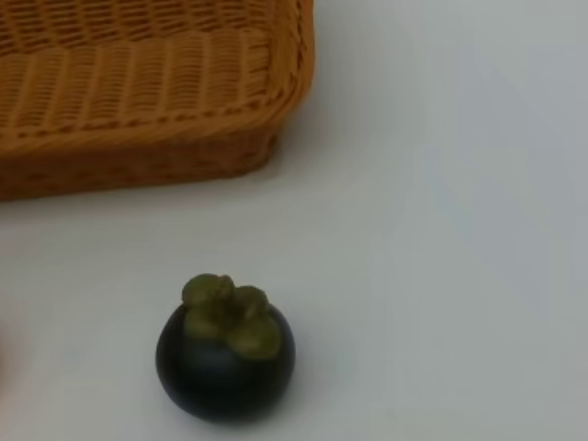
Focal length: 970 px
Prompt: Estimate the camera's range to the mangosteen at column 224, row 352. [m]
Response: Depth: 0.409m.

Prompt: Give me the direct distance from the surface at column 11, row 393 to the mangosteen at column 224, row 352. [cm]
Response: Around 12.6cm, point to point.

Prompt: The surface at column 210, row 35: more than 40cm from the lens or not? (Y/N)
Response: Y

